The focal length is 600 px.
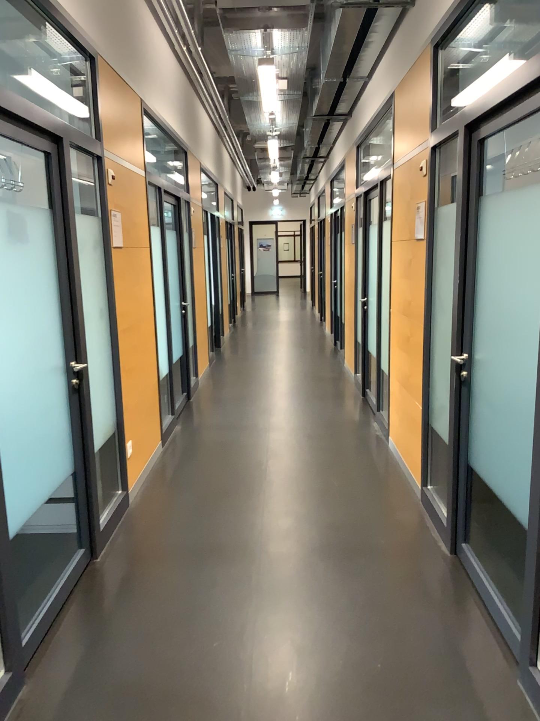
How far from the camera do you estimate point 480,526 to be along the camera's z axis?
3.33m

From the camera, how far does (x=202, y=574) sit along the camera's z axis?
288 centimetres

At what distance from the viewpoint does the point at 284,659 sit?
2271 millimetres

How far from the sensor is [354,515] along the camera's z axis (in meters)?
3.47

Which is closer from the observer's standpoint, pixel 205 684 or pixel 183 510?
pixel 205 684

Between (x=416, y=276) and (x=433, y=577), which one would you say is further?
(x=416, y=276)

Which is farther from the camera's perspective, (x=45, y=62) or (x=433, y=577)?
(x=45, y=62)

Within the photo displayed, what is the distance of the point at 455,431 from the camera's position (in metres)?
2.90

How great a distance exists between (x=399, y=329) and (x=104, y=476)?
2.18 m

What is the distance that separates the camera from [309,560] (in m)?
2.99

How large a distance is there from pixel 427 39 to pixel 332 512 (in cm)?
279

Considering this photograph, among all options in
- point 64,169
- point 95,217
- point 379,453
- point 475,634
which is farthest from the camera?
point 379,453

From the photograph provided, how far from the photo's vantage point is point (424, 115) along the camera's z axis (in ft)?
11.5

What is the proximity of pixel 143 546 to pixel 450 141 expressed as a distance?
2525mm

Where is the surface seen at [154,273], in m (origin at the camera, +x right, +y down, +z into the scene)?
(-0.86, -0.60, 4.52)

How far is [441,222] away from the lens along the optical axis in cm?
281

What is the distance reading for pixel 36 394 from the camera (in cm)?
246

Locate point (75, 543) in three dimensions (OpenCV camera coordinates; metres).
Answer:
(-0.98, 0.97, 3.05)

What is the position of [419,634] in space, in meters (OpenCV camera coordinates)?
(0.60, 1.13, 2.41)

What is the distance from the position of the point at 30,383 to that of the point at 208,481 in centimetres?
186

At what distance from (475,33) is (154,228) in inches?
99.2

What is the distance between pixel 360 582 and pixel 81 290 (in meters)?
1.99

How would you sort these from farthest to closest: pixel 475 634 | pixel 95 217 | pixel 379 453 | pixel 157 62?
pixel 157 62, pixel 379 453, pixel 95 217, pixel 475 634
